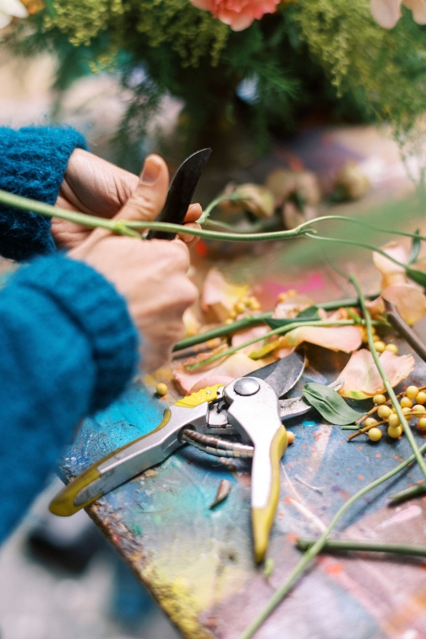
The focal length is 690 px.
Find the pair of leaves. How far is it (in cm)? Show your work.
Location: (329, 404)
Endpoints: (304, 386), (355, 421)
Span in the image = √((355 - 304)² + (421 - 386)²) = 62 px
Physical span ≈ 4.1 cm
Distance = focal length · physical span / span in the image = 690 · 4.1 / 62 = 45.6 cm
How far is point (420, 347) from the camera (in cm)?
49.0
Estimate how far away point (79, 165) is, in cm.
52.4
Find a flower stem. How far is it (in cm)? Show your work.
Location: (255, 322)
Endpoints: (175, 344), (378, 293)
Span in the image = √((378 - 175)² + (344 - 293)²) = 209 px
Physical span ≈ 16.3 cm
Distance = focal length · physical span / span in the image = 690 · 16.3 / 209 = 53.8 cm
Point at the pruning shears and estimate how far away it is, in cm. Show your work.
Location: (203, 429)
Endpoints: (49, 506), (340, 383)
Span in the image = √((340 - 49)² + (506 - 383)²) = 316 px
Physical span ≈ 19.5 cm
Distance = focal length · physical span / span in the image = 690 · 19.5 / 316 = 42.6 cm
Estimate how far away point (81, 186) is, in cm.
52.9
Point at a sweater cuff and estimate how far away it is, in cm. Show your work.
Location: (89, 319)
Endpoints: (51, 255), (128, 380)
Span in the image = √((128 - 51)² + (380 - 255)²) = 147 px
Physical span ≈ 7.7 cm
Distance = focal length · physical span / span in the image = 690 · 7.7 / 147 = 36.1 cm
